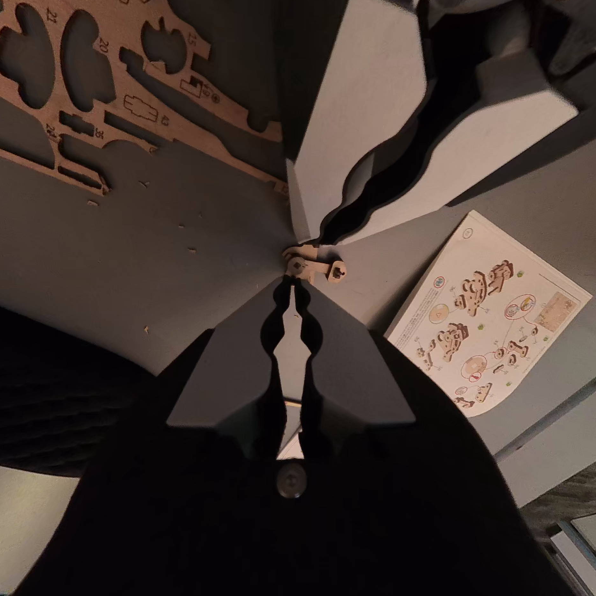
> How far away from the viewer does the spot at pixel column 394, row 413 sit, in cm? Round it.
I'd estimate 7 centimeters.
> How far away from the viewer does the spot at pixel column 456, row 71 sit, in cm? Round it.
I'd estimate 7 centimeters.
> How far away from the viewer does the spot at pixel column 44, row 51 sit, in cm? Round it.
I'd estimate 10 centimeters.
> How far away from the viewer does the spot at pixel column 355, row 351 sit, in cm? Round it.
I'd estimate 9 centimeters.
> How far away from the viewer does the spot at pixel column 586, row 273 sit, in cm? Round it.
I'd estimate 19 centimeters.
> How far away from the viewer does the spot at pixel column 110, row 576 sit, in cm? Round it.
I'd estimate 4 centimeters.
